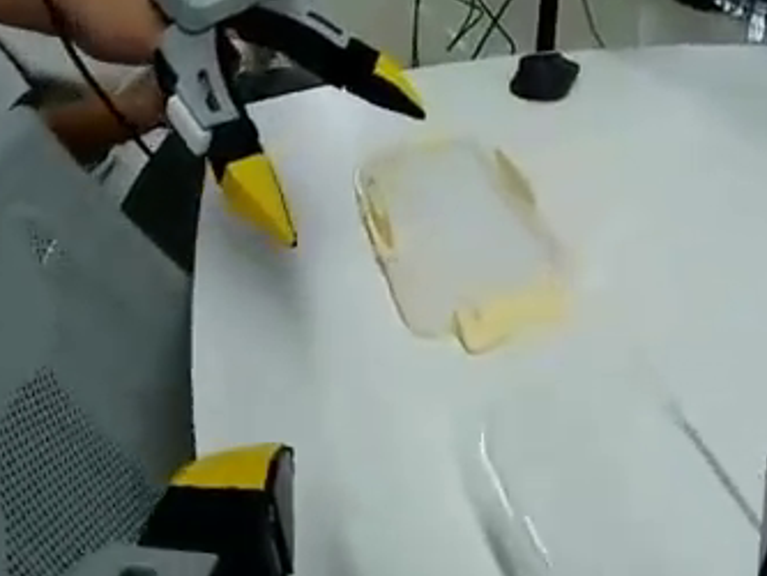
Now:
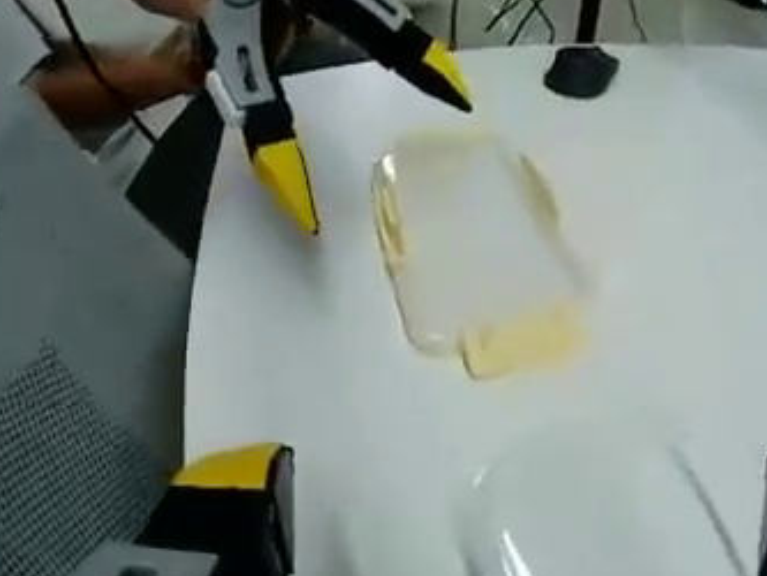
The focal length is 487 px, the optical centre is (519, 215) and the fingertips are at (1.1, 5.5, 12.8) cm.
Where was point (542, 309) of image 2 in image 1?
[528, 289]
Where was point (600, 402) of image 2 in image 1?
[591, 366]
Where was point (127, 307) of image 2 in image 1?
[127, 315]
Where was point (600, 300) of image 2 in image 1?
[582, 279]
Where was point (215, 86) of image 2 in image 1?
[177, 110]
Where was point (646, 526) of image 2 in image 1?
[647, 475]
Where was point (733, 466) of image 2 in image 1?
[728, 419]
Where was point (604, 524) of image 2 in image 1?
[607, 475]
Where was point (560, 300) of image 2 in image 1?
[545, 281]
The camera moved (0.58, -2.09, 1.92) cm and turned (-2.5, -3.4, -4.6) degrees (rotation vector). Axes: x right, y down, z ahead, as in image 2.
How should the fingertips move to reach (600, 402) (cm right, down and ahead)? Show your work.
In image 1: (591, 366)
Lens distortion: too large to triangulate
Depth ~ 22.7 cm
Right of the camera ~ 4.0 cm
Down from the camera ~ 9.3 cm
From the fingertips = (right, down, depth) - fingertips = (4.0, 9.3, 22.7) - (1.1, 5.5, 12.8) = (2.9, 3.8, 9.9) cm
Between the fingers? no
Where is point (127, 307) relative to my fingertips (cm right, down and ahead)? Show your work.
In image 1: (127, 315)
Lens distortion: too large to triangulate
Depth ~ 20.6 cm
Right of the camera ~ -22.2 cm
Down from the camera ~ 5.2 cm
From the fingertips = (right, down, depth) - fingertips = (-22.2, 5.2, 20.6) - (1.1, 5.5, 12.8) = (-23.3, -0.3, 7.8) cm
Between the fingers? no
